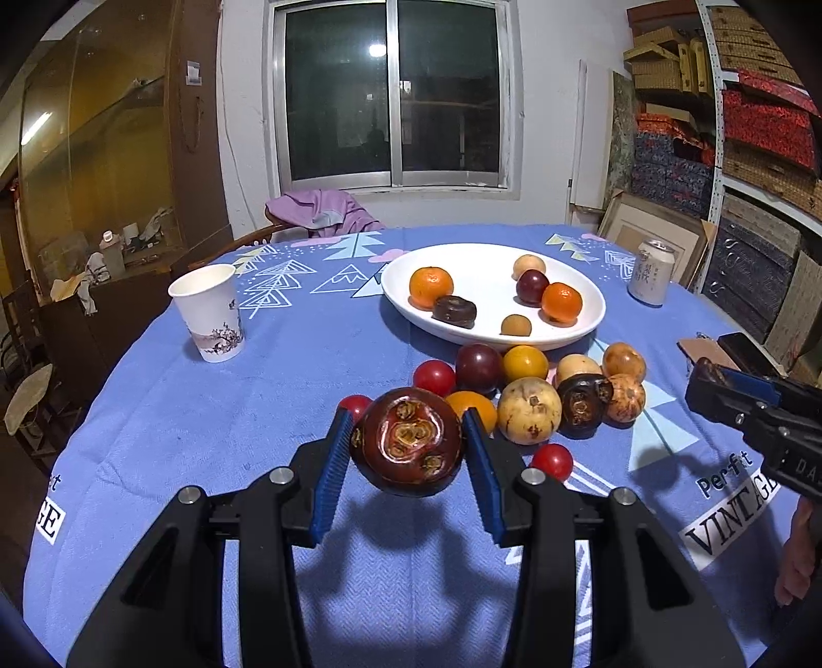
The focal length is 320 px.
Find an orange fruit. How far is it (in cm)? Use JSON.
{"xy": [429, 283], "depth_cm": 32.0}
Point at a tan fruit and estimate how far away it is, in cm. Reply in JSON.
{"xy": [529, 411], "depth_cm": 18.0}
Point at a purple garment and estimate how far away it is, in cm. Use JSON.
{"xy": [301, 209], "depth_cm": 104.8}
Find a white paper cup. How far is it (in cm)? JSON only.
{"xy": [204, 295], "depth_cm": 23.7}
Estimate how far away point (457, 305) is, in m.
0.295
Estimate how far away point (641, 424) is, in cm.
19.9
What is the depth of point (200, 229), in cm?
100.6
